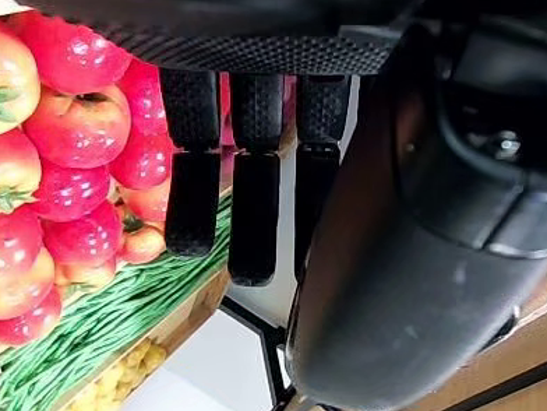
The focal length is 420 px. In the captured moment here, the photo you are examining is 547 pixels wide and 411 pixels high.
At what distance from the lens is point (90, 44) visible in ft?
0.918

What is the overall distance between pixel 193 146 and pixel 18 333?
39.7cm

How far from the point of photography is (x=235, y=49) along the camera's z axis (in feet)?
0.270

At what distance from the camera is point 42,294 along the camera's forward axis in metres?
0.413

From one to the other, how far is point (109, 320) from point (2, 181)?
42.9cm

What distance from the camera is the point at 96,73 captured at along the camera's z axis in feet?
0.977

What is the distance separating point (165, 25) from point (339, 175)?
33mm

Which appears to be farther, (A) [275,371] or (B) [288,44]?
(A) [275,371]

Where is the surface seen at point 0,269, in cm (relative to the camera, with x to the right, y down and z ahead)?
(-20.9, 4.9, 33.8)

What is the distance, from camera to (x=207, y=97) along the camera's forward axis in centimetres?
13.0

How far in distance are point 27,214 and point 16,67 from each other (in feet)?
0.452

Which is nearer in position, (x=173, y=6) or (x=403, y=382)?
(x=173, y=6)

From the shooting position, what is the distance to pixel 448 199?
0.050m

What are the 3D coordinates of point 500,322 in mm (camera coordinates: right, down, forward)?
(35, 18, 63)

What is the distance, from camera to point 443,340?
0.219 ft

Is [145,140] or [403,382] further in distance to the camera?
[145,140]

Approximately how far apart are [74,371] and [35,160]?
0.489 metres

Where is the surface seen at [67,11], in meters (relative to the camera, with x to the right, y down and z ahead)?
(-0.028, -0.027, 0.060)

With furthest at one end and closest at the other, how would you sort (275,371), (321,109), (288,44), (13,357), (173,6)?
(275,371), (13,357), (321,109), (288,44), (173,6)

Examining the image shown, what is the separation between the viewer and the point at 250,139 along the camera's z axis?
0.146 meters

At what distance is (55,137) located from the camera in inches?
12.20

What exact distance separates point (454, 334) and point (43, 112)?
31.0 centimetres

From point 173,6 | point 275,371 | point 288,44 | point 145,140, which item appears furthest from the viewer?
point 275,371
